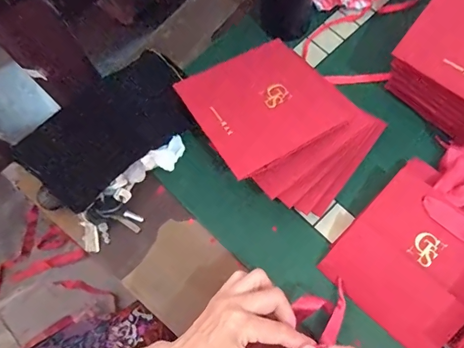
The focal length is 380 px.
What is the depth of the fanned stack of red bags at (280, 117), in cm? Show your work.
Opposite edges: (174, 83), (330, 205)
Actual size ≈ 21.9 cm
Size in the image = √((330 - 174)² + (205 - 83)²) = 198 px
Distance = focal length × actual size / size in the image = 380 × 21.9 / 198 = 42.0 cm
